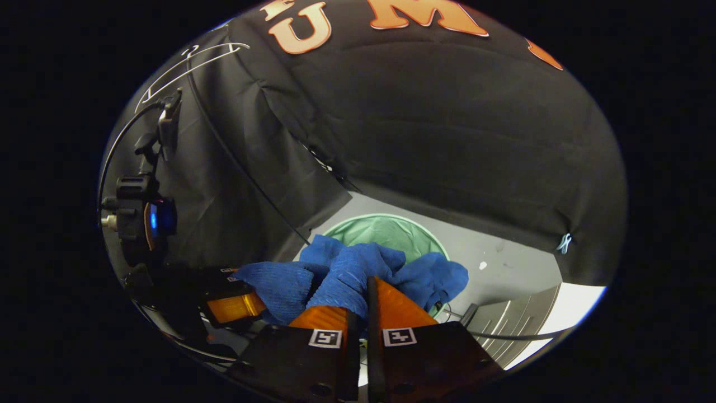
Relative to the camera, the spot at pixel (328, 170) sits at a depth of 39.8 inches.
A straight line from the spot at pixel (281, 245) to the spot at pixel (349, 205) would be 20.9 inches long.
Along the camera's viewing axis, the spot at pixel (349, 205) is 38.4 inches out.
The camera is separated from the spot at pixel (281, 245) by 40.9 inches.
Behind the spot at pixel (405, 120), at a greater camera distance, sits the spot at pixel (319, 120), by 6.6 inches.
